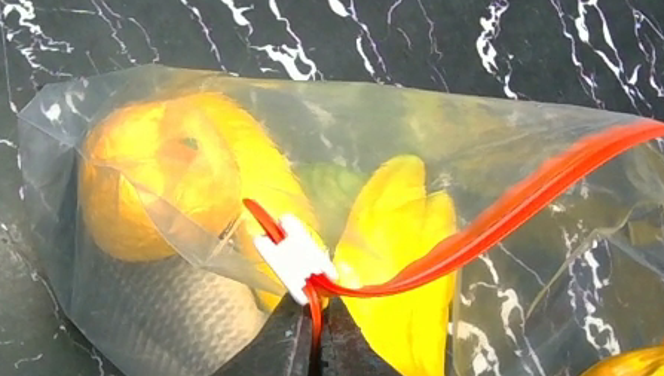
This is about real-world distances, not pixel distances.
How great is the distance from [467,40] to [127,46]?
243mm

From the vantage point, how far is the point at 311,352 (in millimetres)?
107

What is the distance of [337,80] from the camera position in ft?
1.381

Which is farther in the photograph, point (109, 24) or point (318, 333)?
point (109, 24)

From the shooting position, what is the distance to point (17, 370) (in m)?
0.311

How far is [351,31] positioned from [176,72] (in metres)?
0.125

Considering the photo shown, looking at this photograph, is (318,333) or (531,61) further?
(531,61)

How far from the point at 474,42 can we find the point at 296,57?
5.74 inches

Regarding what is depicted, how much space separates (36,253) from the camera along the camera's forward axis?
326mm

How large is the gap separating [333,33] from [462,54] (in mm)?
104

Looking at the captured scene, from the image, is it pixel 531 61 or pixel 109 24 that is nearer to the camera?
pixel 109 24

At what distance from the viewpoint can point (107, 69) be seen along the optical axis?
14.17 inches

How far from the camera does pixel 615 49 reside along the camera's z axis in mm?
547

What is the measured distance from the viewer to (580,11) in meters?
0.536

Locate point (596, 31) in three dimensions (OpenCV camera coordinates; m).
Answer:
(0.219, -0.129, 0.541)

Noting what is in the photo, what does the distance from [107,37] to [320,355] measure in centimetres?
30.7

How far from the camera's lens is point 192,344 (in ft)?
0.835

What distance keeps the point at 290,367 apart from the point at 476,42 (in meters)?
0.424

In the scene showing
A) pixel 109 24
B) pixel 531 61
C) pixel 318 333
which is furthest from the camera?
pixel 531 61

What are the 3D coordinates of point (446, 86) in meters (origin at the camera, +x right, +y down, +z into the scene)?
(0.081, -0.071, 0.461)

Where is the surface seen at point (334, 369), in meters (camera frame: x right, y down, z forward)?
(0.000, 0.027, 0.095)

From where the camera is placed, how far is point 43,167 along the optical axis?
0.332 metres

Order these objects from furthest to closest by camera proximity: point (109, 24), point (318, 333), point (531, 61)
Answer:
1. point (531, 61)
2. point (109, 24)
3. point (318, 333)
